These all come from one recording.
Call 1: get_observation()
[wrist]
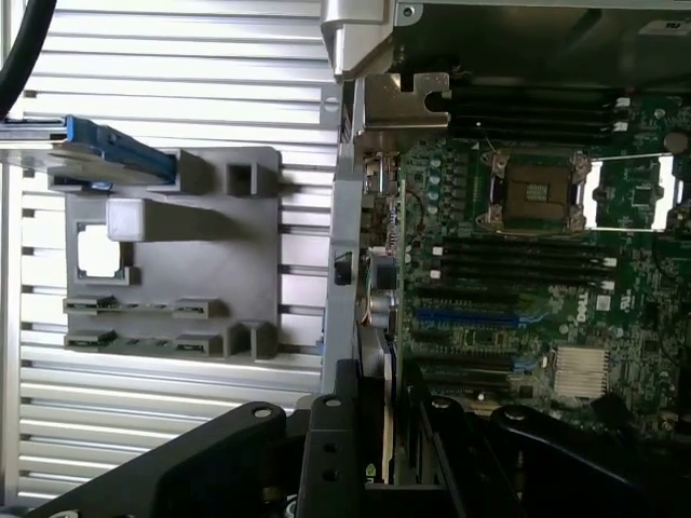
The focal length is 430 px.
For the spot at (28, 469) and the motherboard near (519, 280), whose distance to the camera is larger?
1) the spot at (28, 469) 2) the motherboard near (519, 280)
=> 1
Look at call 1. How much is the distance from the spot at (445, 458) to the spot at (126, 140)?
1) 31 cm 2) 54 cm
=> 1
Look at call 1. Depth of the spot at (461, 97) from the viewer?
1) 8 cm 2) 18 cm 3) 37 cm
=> 3
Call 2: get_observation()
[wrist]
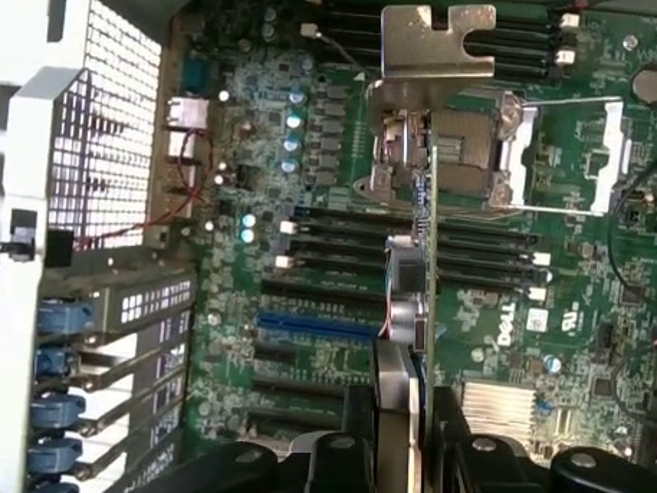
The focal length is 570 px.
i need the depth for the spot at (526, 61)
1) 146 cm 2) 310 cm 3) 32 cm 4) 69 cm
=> 3
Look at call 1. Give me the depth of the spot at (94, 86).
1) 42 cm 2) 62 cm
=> 1
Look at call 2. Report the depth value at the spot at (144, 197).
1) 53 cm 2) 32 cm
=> 2
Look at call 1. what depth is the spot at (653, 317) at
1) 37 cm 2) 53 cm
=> 1
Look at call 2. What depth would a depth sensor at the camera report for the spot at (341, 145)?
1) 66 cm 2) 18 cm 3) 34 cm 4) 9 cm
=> 3
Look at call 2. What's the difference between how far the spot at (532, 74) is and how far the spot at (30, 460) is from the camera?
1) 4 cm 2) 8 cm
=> 2
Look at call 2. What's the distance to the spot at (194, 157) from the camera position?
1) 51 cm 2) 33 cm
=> 2
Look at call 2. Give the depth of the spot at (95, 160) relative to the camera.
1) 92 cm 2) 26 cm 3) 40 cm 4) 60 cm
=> 2
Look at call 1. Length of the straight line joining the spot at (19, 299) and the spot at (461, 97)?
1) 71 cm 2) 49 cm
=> 2
